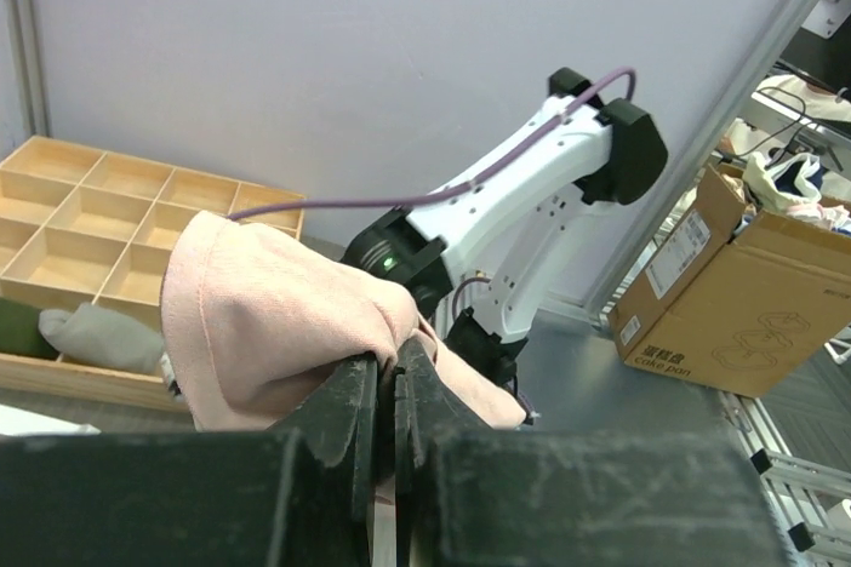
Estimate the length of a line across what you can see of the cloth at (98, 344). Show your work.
Real span ~ 6.1 cm
Edges: (92, 365), (109, 309)
Span in pixels = sqrt((109 - 92)**2 + (365 - 309)**2) = 59 px
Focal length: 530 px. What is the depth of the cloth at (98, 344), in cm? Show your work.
Distance from the camera = focal length * real span / span in pixels = 530 * 6.1 / 59 = 54.8 cm
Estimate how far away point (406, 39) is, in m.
0.756
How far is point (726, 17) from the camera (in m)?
0.698
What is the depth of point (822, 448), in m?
2.433
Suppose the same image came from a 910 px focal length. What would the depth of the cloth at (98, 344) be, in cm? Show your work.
Distance from the camera = focal length * real span / span in pixels = 910 * 6.1 / 59 = 94.1 cm
